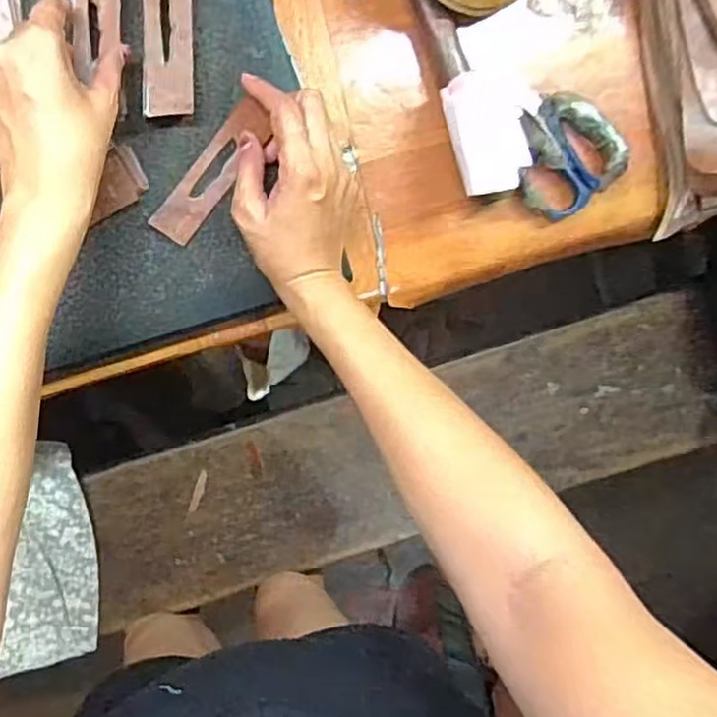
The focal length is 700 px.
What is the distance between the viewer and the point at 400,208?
1.805ft

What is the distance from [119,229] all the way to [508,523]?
1.020 feet

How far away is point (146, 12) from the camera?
44.0 centimetres

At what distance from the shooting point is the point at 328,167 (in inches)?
17.67

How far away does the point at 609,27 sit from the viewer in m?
0.571

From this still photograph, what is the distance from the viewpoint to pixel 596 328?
2.973 ft

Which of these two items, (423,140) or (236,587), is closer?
(423,140)

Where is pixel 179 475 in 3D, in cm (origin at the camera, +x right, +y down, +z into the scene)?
(-21.7, 13.5, 80.8)

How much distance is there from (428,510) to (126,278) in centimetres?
25.6

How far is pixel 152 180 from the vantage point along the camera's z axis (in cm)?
47.1

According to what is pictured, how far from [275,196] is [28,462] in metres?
0.225

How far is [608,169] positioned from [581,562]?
1.079 ft

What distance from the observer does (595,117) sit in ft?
1.842

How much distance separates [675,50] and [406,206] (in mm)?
224

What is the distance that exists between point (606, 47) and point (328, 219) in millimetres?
276

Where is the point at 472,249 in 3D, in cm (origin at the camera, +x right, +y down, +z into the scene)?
(8.0, -8.7, 56.4)

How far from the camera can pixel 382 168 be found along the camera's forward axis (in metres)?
0.540

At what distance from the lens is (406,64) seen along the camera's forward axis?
53.0cm

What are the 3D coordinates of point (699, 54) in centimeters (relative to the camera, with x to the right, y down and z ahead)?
(23.9, -22.5, 55.7)
